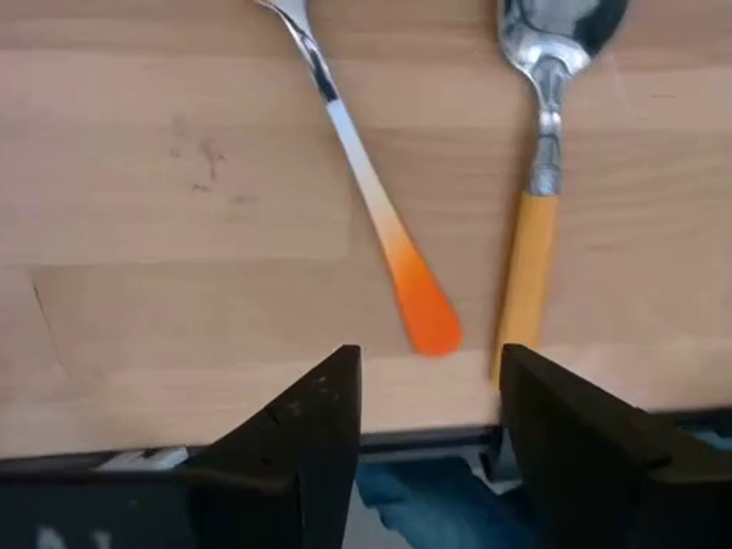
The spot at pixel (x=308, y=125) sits 17.5 cm from the camera.
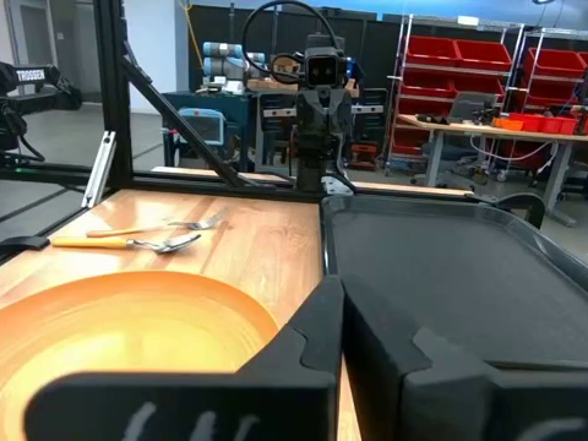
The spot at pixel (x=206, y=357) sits 32.9 cm from the camera.
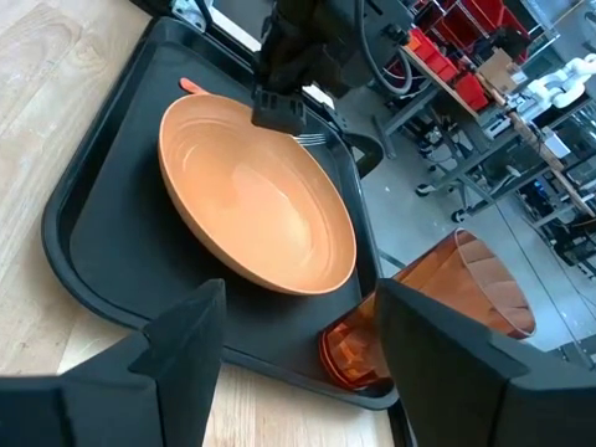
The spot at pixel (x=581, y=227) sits 475.6 cm from the camera.
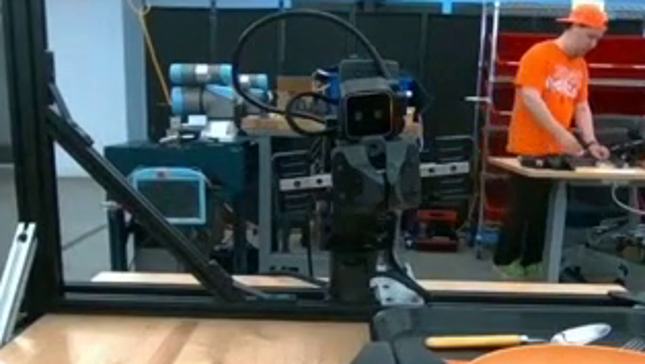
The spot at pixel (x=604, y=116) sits 399.0 cm from the camera.
